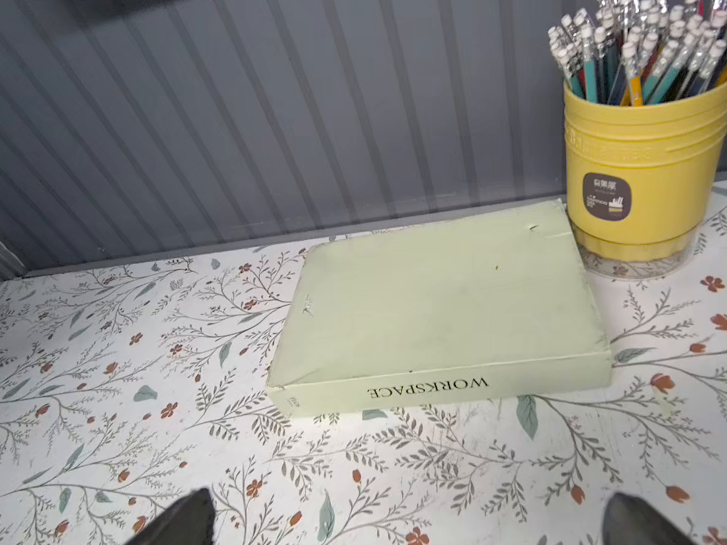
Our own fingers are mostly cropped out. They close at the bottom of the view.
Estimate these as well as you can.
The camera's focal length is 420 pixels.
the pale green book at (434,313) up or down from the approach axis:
down
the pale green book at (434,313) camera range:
354 mm
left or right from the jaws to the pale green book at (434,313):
right
